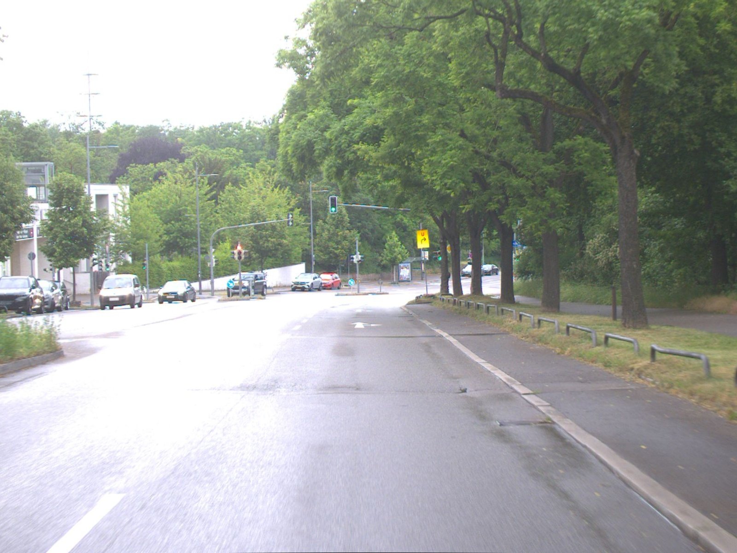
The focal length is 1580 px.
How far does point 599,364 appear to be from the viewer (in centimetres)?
2236

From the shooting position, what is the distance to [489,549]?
27.8 ft

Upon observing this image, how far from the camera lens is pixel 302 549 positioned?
8374 millimetres

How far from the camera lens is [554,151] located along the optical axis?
38.4 meters

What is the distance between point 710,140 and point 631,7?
49.7ft

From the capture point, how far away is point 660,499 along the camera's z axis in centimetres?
985

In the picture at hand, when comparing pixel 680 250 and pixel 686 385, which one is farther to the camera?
pixel 680 250

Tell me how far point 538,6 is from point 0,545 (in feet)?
64.1

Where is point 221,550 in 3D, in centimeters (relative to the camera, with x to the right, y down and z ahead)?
(-79, 145, 843)

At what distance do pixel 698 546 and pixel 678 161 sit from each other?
32160 mm

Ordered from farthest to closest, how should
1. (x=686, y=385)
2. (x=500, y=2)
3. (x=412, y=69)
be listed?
1. (x=412, y=69)
2. (x=500, y=2)
3. (x=686, y=385)

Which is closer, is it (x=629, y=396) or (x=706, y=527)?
(x=706, y=527)

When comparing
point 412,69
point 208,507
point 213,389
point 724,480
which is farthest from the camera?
point 412,69

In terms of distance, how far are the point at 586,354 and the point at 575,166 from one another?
46.7 feet

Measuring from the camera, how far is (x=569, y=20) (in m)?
23.9

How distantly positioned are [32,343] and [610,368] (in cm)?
855

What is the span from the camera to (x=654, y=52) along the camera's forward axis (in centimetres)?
2652

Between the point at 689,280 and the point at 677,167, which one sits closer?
the point at 677,167

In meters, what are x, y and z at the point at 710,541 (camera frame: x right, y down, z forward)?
(1.79, 1.38, 8.27)

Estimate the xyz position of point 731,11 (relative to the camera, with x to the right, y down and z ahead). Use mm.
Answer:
(7048, -5109, 30698)

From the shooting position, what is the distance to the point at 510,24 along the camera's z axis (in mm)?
28112

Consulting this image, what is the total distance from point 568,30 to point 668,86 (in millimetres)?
9415

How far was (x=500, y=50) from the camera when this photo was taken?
27.6 meters
